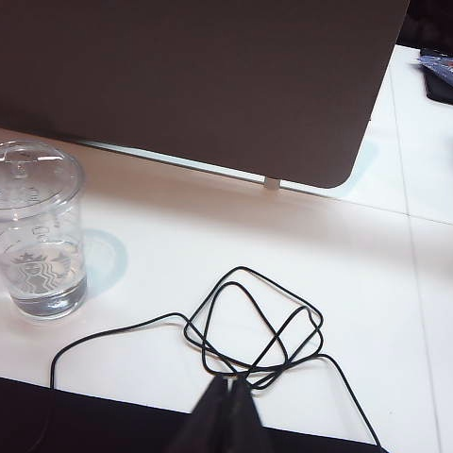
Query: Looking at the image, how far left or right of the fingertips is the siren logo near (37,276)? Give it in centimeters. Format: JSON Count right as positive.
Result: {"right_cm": -19.3}
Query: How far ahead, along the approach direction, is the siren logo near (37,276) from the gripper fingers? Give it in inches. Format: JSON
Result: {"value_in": 8.6}
